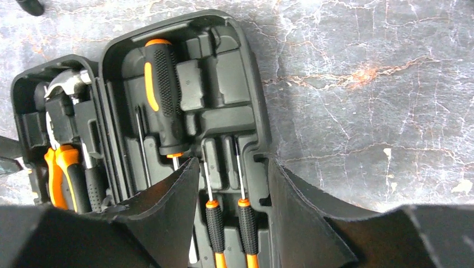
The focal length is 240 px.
Q1. Please report the distance between the fingertips and the black case at x=222, y=103. [cm] Tell me briefly.
A1. Looks like 5.6 centimeters.

